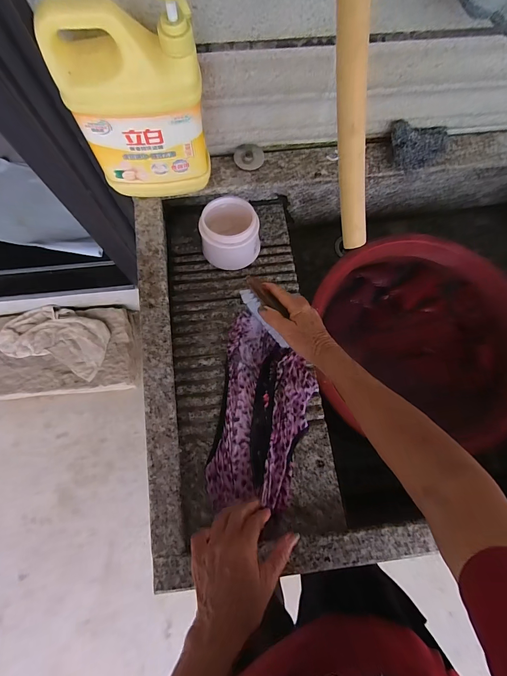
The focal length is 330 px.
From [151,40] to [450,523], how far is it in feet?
1.700

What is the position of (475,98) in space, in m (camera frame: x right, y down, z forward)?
(0.315, -0.339, 0.467)

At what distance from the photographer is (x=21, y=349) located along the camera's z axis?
1.075m

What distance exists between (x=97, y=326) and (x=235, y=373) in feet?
2.541

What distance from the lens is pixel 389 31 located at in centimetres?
38.0

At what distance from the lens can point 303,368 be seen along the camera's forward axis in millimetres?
496

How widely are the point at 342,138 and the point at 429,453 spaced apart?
0.943ft

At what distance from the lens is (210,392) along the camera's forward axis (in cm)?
49.2

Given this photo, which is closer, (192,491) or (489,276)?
(192,491)

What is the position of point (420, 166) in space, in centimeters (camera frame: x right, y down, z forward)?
(26.3, -26.9, 51.8)

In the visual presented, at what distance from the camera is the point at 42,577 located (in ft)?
3.530

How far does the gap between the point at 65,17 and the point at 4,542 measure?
4.661ft

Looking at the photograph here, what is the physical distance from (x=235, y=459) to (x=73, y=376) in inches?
32.85

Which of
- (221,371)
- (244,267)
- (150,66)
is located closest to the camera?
(150,66)

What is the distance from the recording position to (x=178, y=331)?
0.530m

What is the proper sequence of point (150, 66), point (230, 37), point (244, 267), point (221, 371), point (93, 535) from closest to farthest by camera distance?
1. point (150, 66)
2. point (230, 37)
3. point (221, 371)
4. point (244, 267)
5. point (93, 535)

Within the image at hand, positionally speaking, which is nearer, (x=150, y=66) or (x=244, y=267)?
(x=150, y=66)

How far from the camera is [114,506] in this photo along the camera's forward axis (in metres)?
1.042

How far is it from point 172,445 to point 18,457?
1.024 metres

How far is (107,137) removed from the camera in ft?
1.259

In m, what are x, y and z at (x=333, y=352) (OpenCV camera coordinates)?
(0.096, 0.017, 0.396)

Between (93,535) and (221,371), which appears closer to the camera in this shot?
(221,371)

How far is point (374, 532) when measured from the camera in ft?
1.305
